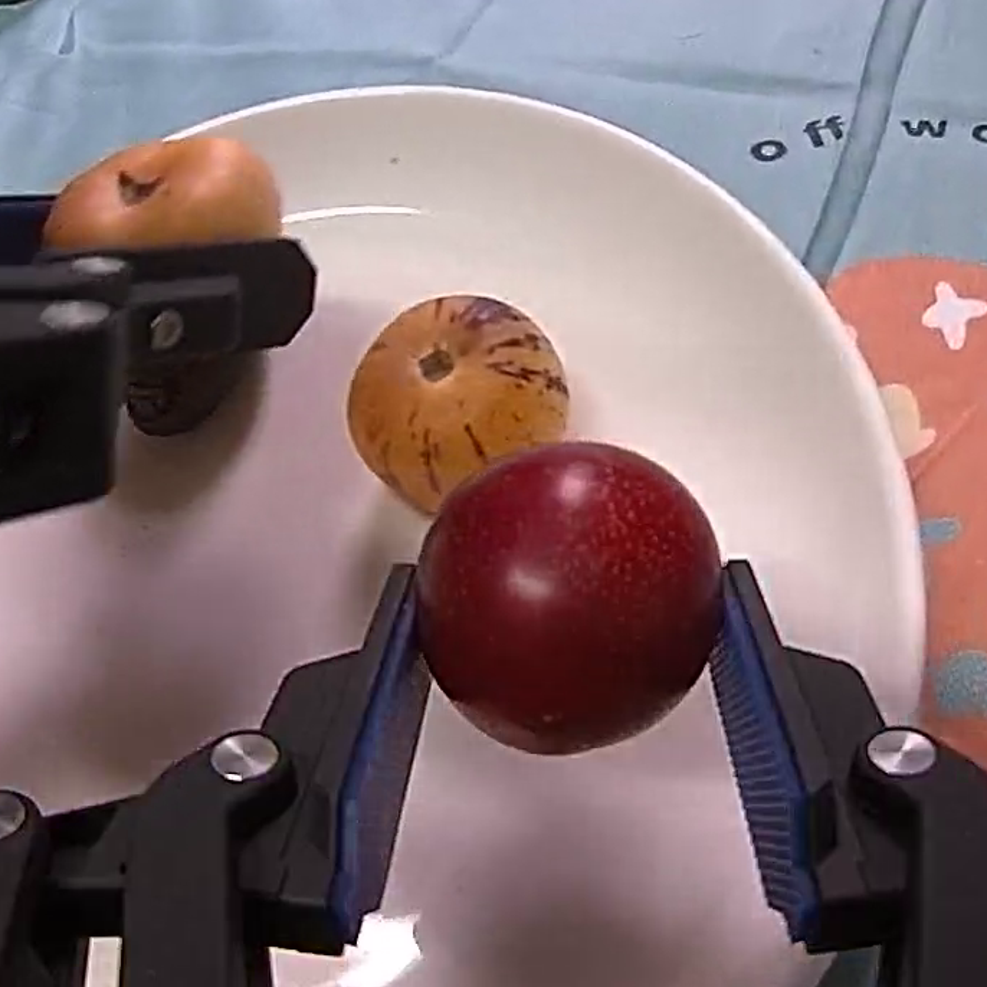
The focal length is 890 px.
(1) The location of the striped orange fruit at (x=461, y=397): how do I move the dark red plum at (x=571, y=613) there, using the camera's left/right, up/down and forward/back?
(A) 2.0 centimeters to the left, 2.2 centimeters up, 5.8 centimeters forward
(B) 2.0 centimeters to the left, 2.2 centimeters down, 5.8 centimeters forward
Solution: A
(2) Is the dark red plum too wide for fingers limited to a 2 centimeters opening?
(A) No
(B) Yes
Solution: B
